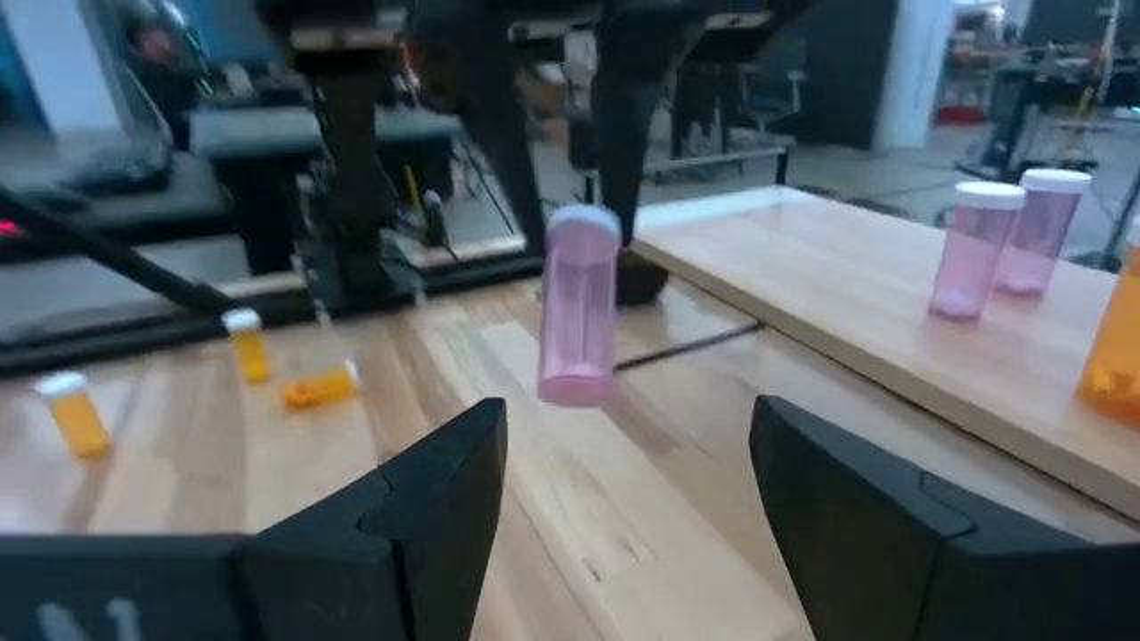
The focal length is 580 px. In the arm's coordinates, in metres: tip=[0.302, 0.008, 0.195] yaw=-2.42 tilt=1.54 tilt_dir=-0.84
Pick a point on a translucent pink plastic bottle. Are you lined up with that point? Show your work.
Translucent pink plastic bottle: pixel (1055, 187)
Going straight down, the gripper lands: below the image
Offset right in the image ≈ 0.222 m
Offset up in the image ≈ 0.189 m
Image right, in the arm's axes = (cos(yaw), sin(yaw)) = (cos(-2.42), sin(-2.42)) = (-0.751, -0.661)
Image up, in the arm's axes = (-sin(yaw), cos(yaw)) = (0.661, -0.751)
Move = offset right × image right + offset up × image up = 0.222 × (-0.751, -0.661) + 0.189 × (0.661, -0.751) = (-0.042, -0.289) m
Goal = tip + move = (0.302, 0.008) + (-0.042, -0.289) = (0.260, -0.281) m
Length of the move = √((-0.042)² + (-0.289)²) = 0.292 m
Lined up (within 0.02 m)? 0.292 ≥ 0.02, so no
